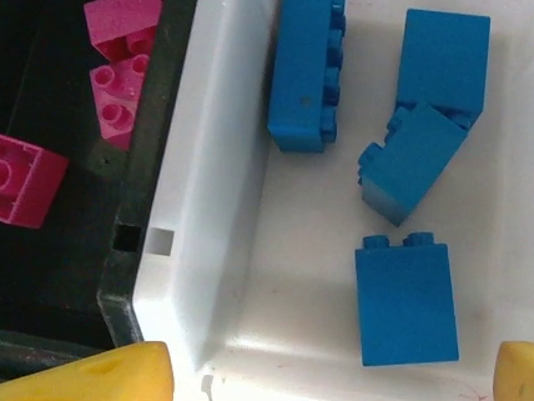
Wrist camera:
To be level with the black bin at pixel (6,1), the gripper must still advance 0.156 m.
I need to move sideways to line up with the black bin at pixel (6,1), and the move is 0.141 m left.
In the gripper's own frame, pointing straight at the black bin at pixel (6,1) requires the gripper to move up.
